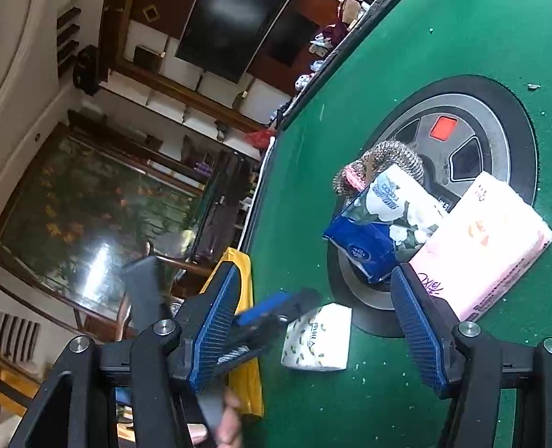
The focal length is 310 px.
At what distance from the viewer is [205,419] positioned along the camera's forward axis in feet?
0.65

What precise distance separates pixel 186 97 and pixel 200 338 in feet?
10.71

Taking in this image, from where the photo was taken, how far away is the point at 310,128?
0.54 m

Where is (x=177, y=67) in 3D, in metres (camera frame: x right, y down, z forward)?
(-1.041, -1.540, 2.690)

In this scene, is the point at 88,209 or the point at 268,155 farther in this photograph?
the point at 88,209

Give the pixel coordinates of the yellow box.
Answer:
(242,294)

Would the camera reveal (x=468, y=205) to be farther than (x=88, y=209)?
No

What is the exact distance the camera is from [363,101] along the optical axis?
14.29 inches

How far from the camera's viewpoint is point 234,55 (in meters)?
2.39

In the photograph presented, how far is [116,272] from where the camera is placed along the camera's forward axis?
9.654 ft

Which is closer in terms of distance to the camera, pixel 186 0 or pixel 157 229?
pixel 186 0

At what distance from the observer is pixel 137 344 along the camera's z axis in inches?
2.79

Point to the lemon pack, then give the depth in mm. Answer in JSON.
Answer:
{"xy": [318, 338], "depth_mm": 220}

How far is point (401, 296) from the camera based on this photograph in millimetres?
97

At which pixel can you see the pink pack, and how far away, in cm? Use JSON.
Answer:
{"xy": [485, 249], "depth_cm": 11.8}

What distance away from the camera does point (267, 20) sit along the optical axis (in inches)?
79.97

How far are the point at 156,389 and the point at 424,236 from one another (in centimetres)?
15.7

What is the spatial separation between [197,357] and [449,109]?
0.786 ft

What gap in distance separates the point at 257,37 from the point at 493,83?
2494mm

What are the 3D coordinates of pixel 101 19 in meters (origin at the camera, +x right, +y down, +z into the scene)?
(-1.803, -1.913, 2.146)
